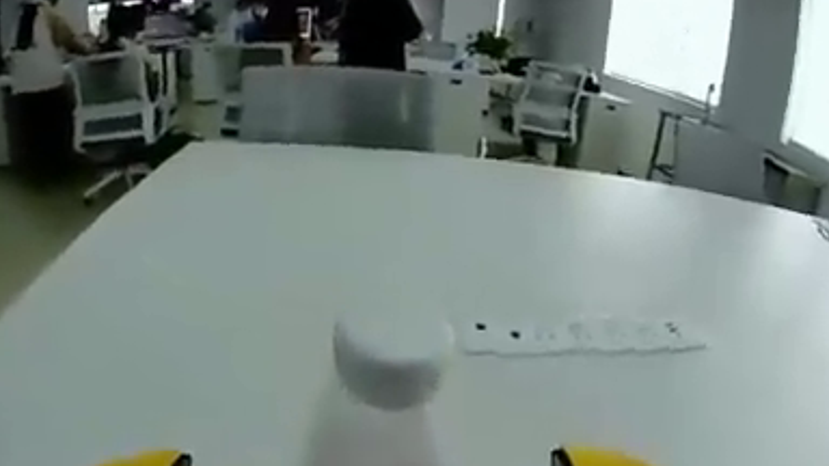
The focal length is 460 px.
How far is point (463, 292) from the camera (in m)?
0.460
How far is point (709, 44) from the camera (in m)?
2.381
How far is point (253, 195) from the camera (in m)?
0.644
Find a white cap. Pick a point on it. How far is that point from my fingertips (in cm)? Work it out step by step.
Where the fingertips would meet: pixel (362, 431), depth: about 12.4 cm
White cap: pixel (389, 348), depth: about 11.0 cm
Forward = object depth - fingertip depth = 11.0 - 12.4 = -1.4 cm
Right of the fingertips: about 0.7 cm
Down from the fingertips: about -2.8 cm
Distance = sqrt(forward^2 + right^2 + down^2) = sqrt((-1.4)^2 + 0.7^2 + (-2.8)^2) = 3.2 cm
